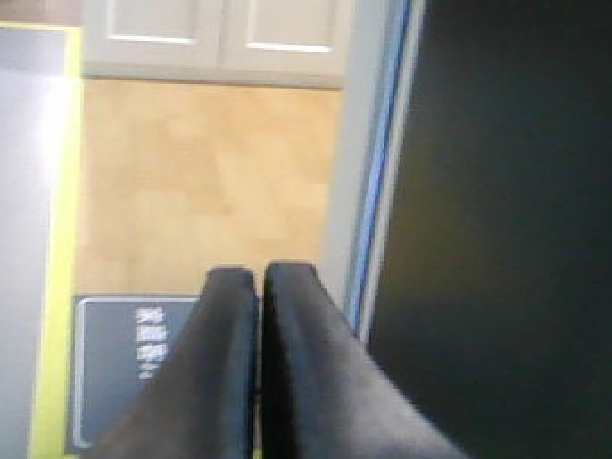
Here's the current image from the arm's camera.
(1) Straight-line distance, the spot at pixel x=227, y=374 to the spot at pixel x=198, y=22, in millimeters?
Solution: roughly 2833 mm
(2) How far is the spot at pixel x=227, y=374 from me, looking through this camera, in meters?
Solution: Roughly 0.090 m.
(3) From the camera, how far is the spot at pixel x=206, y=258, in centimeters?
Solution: About 195.6 cm.
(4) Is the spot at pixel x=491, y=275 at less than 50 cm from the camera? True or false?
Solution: false
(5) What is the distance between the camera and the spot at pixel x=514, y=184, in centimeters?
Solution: That's 94.9 cm.
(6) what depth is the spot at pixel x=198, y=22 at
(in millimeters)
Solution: 2816 mm from the camera.
